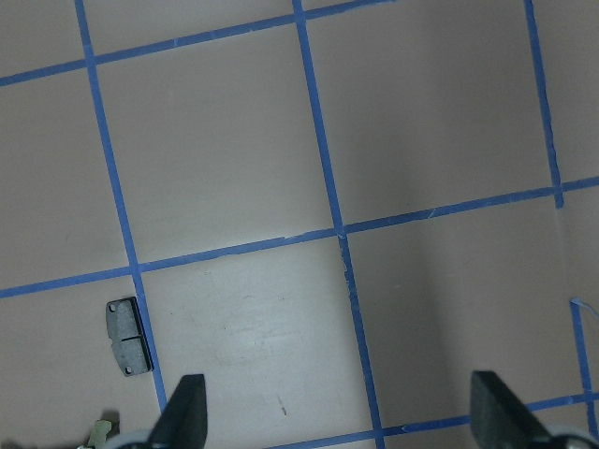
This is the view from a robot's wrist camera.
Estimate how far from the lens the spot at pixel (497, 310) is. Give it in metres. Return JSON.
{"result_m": 0.487}

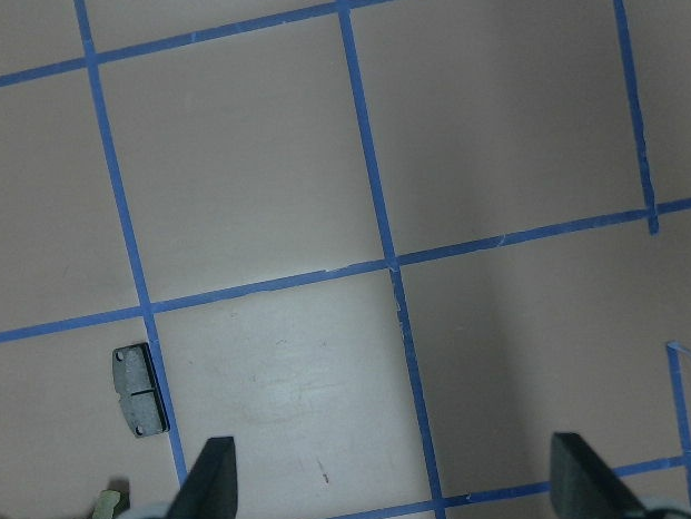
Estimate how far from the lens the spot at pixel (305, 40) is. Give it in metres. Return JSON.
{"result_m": 0.472}

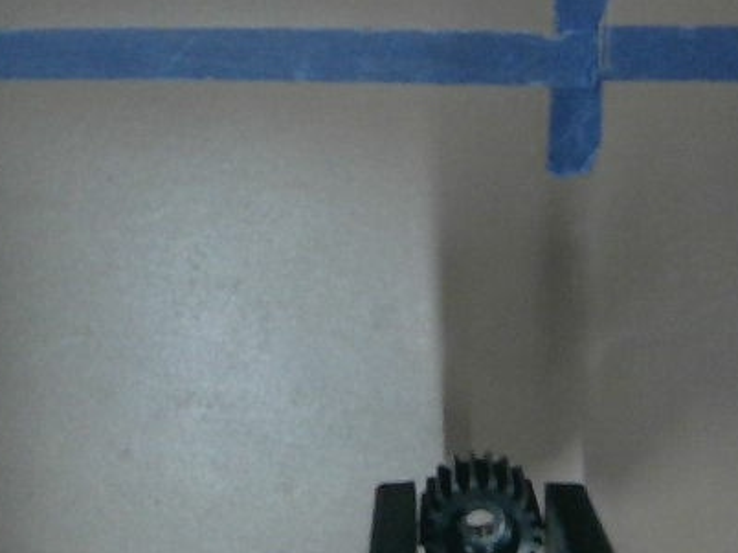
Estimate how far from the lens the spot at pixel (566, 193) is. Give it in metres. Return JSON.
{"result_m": 0.159}

